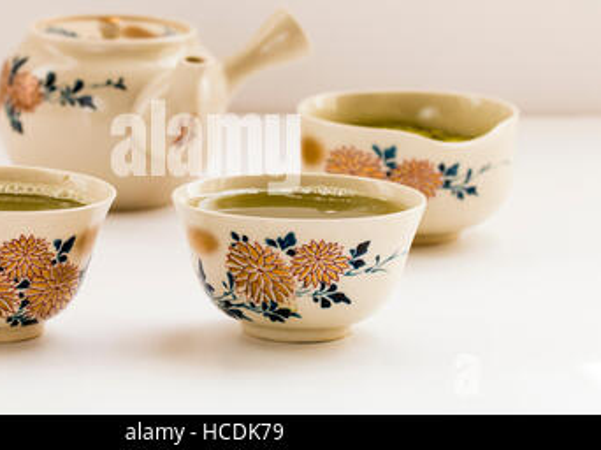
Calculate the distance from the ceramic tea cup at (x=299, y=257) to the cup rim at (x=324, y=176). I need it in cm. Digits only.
6.3

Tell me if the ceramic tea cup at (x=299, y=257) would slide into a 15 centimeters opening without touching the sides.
yes

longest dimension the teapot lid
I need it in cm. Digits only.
7.5

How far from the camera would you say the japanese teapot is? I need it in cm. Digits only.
101.0

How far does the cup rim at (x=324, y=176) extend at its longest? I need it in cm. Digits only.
9.1

